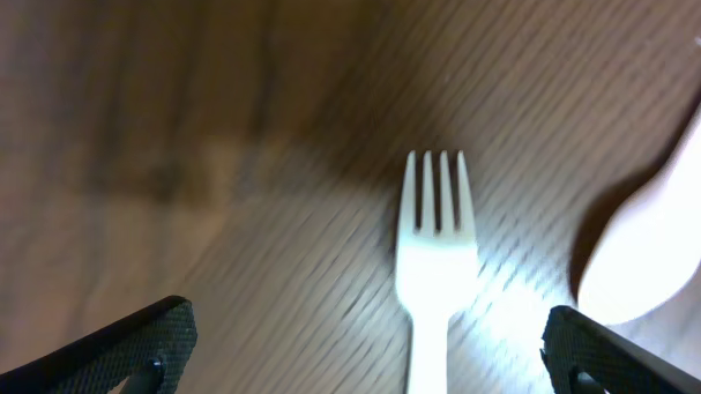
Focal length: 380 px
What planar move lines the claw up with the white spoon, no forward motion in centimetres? 9.2 to the right, 0.1 up
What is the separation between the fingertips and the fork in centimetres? 3.9
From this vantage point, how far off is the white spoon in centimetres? 12.2
